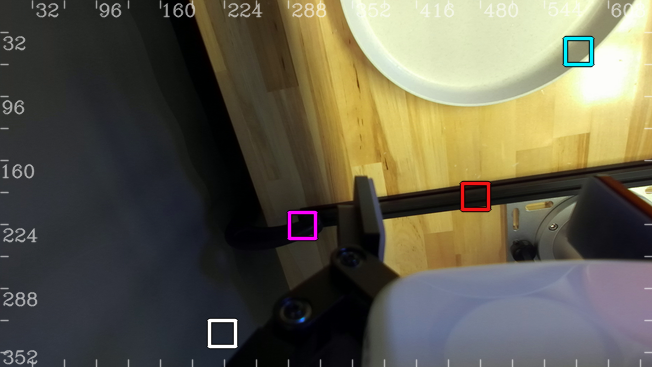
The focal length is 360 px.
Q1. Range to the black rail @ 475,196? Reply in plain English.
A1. Its depth is about 40.1 cm.

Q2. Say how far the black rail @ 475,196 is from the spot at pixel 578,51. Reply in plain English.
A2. 16.3 cm or so.

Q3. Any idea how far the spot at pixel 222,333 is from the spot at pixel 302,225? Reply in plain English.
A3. Looks like 20.1 cm.

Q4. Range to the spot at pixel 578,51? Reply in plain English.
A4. The spot at pixel 578,51 sits about 32.1 cm away.

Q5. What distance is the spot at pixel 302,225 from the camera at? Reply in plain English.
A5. Maybe 41.9 cm.

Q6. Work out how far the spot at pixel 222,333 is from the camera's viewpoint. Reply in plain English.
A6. About 48.9 cm.

